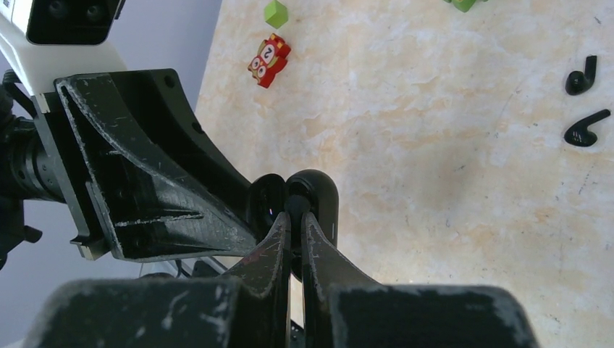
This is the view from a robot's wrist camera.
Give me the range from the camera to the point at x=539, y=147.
About 24.8 cm.
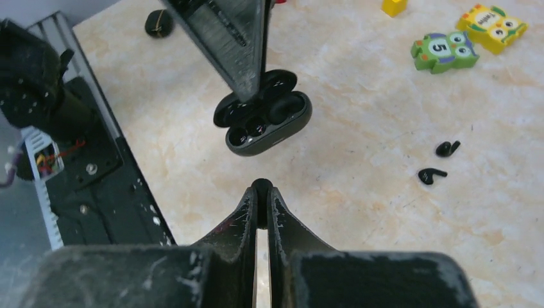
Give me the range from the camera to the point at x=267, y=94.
About 18.7 cm.
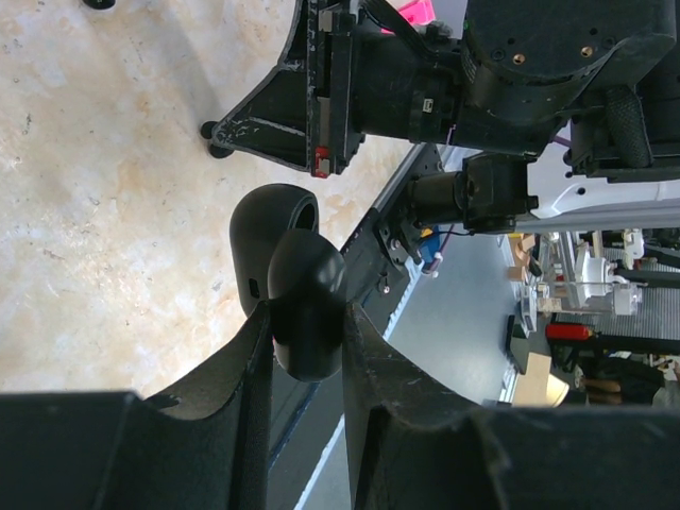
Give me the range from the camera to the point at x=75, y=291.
About 24.8 cm.
